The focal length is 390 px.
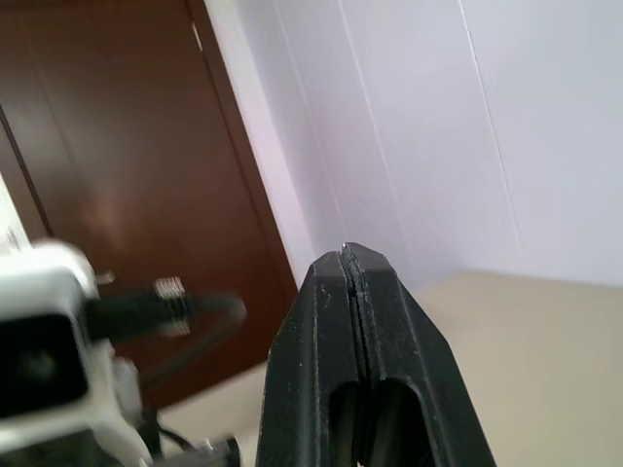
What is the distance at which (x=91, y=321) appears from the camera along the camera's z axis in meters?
0.129

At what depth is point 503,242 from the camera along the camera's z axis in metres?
0.768

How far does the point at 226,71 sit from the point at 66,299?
1407 millimetres

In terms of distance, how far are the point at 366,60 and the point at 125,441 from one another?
38.36 inches

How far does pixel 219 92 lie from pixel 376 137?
657 millimetres

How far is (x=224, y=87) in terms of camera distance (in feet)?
4.500

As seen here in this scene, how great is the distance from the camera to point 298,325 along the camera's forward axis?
0.222 ft

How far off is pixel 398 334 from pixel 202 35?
1519 millimetres

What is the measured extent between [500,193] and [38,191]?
128.3 centimetres

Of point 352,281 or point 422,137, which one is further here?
point 422,137

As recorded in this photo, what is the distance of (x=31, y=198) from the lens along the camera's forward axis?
3.853ft

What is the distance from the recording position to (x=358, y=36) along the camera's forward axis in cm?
93.1

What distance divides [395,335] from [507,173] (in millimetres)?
748

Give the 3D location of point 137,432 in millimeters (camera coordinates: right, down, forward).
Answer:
(-65, 76, 147)

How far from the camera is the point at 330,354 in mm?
61

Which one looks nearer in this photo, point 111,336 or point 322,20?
point 111,336

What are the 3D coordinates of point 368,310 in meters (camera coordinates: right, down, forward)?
(0.011, 0.013, 0.067)

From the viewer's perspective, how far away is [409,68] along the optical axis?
2.718 ft

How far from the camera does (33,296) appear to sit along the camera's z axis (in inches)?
4.54

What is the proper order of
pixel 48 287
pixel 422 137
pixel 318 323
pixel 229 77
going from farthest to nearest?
pixel 229 77 > pixel 422 137 > pixel 48 287 > pixel 318 323

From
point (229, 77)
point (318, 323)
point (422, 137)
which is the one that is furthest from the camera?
point (229, 77)

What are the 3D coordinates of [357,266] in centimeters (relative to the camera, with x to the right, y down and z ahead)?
(1.0, 0.6, 7.9)

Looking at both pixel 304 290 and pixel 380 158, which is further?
pixel 380 158
